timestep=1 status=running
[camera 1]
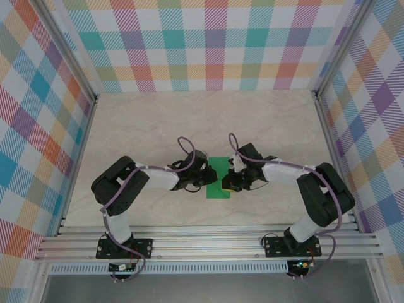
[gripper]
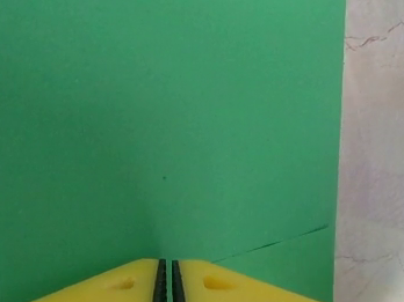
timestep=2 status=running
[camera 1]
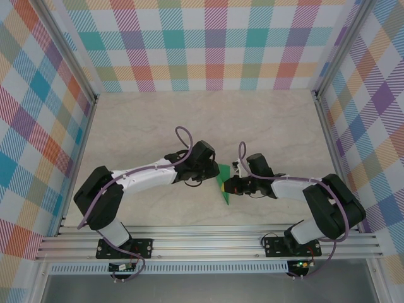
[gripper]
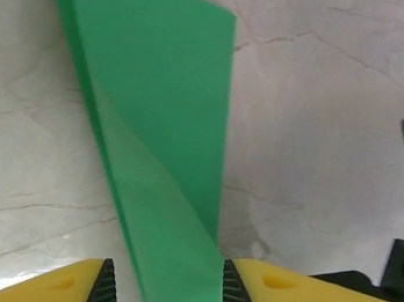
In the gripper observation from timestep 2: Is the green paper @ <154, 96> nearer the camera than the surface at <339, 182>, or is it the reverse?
From the camera's viewpoint, the closer of the green paper @ <154, 96> and the surface at <339, 182> is the green paper @ <154, 96>.
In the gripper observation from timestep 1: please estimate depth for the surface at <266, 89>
The surface at <266, 89> has a depth from the camera of 0.113 m.
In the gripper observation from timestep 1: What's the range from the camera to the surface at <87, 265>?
Seen from the camera, the surface at <87, 265> lies at a depth of 0.085 m.
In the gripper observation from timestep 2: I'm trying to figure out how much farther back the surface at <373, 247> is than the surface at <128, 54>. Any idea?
From the viewpoint, the surface at <373, 247> is farther than the surface at <128, 54> by approximately 0.110 m.
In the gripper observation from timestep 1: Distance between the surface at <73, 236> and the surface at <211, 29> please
The actual distance between the surface at <73, 236> and the surface at <211, 29> is close to 0.051 m.
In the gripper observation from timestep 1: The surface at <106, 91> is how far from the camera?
The depth of the surface at <106, 91> is 0.082 m.
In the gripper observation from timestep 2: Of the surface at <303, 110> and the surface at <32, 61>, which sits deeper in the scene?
Ranking the surface at <303, 110> and the surface at <32, 61> by depth, the farther comes out as the surface at <303, 110>.
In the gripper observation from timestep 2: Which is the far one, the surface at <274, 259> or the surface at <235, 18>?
Comparing the surface at <274, 259> with the surface at <235, 18>, the object at greater depth is the surface at <274, 259>.
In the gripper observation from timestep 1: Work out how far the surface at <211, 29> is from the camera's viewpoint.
The depth of the surface at <211, 29> is 0.098 m.
